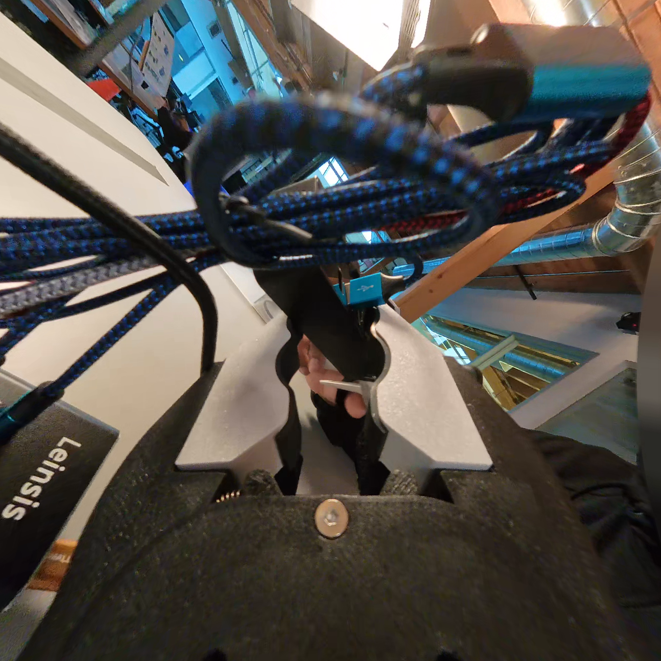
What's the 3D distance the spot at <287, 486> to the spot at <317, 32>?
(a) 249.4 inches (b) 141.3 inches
(a)
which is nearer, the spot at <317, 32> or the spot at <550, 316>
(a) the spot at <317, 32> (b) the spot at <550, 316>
(b)
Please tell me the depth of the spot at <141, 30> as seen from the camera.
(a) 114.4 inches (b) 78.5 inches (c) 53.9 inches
(b)
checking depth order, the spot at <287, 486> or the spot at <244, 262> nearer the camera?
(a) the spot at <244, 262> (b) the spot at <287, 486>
(a)
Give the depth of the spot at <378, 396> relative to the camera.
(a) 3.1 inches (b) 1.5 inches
(a)
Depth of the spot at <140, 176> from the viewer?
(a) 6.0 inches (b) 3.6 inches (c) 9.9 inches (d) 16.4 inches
(d)
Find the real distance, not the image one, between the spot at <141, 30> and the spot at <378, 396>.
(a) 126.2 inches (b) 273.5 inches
(a)
